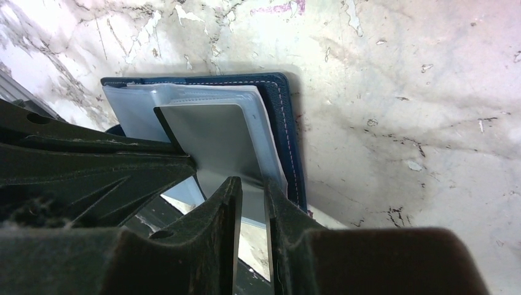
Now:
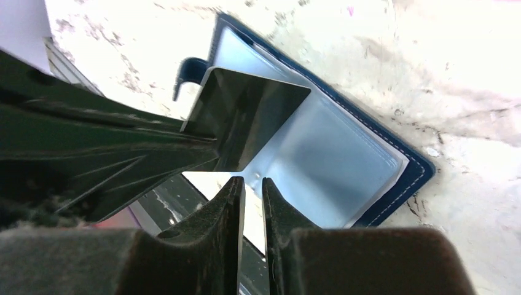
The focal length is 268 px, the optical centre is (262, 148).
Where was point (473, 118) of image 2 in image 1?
[459, 128]
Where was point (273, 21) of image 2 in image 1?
[213, 20]
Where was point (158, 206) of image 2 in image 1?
[136, 223]
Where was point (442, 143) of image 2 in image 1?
[424, 156]
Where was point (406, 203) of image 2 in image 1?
[390, 219]
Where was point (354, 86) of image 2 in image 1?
[317, 94]
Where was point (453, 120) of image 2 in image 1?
[435, 131]
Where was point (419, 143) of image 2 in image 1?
[399, 156]
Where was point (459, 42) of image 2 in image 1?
[436, 39]
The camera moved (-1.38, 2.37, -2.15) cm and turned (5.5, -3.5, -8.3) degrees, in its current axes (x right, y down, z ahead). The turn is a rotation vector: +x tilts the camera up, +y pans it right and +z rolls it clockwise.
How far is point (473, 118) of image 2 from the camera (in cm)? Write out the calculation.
In image 1: (459, 128)
Lens distortion: small
Corrected for the turn = (459, 128) rotated by (-5.5, 3.5, 8.3) degrees = (485, 185)
Disparity in y = 185 − 118 = 67 px
Pixels from centre = 185 − 148 = 37 px
Depth = (focal length × move down − pixels from centre × move ahead) ÷ disparity = (268 × 2.37 − 37 × (-2.15)) ÷ 67 = (635.16 − (-79.55)) ÷ 67 = 714.71 ÷ 67 = 10.7 cm
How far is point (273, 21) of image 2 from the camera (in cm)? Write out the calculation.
In image 1: (213, 20)
Lens distortion: small
Corrected for the turn = (213, 20) rotated by (-5.5, 3.5, 8.3) degrees = (248, 47)
Disparity in y = 47 − 21 = 26 px
Pixels from centre = 47 − 148 = -101 px
Depth = (focal length × move down − pixels from centre × move ahead) ÷ disparity = (268 × 2.37 − (-101) × (-2.15)) ÷ 26 = (635.16 − 217.15) ÷ 26 = 418.01 ÷ 26 = 16.1 cm
